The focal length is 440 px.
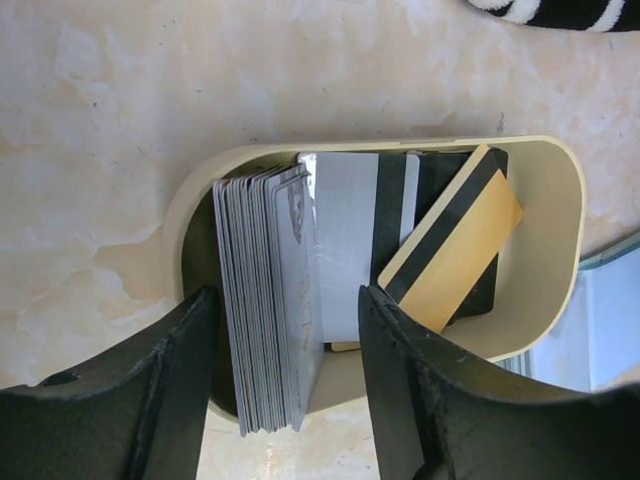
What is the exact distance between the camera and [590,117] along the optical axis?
0.872 ft

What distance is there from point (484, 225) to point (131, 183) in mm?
164

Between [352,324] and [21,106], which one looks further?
[352,324]

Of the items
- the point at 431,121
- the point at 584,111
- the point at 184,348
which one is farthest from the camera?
the point at 584,111

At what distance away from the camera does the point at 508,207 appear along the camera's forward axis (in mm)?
227

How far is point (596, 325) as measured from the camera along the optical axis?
0.30m

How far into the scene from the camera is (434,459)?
0.240 ft

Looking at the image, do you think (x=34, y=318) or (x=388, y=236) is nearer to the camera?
(x=34, y=318)

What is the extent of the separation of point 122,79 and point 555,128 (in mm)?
228

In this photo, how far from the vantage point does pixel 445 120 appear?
21.8 cm

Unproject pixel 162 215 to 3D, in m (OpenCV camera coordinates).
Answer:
(-0.062, -0.010, 0.166)

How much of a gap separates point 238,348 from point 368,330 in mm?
41

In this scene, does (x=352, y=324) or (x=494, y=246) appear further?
(x=494, y=246)

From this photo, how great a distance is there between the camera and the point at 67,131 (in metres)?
0.14

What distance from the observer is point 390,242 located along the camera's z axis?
0.644 feet

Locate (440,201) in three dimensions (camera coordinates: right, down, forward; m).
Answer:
(0.054, -0.018, 0.202)

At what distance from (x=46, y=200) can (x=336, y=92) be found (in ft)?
0.40

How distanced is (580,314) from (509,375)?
238 mm

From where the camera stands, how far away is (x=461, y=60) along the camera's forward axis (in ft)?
0.70

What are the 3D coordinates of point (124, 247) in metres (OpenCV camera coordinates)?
(-0.075, 0.003, 0.162)

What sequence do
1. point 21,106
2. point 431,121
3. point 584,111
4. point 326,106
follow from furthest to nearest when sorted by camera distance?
1. point 584,111
2. point 431,121
3. point 326,106
4. point 21,106

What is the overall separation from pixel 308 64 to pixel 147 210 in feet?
0.29

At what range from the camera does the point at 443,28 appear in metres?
0.21
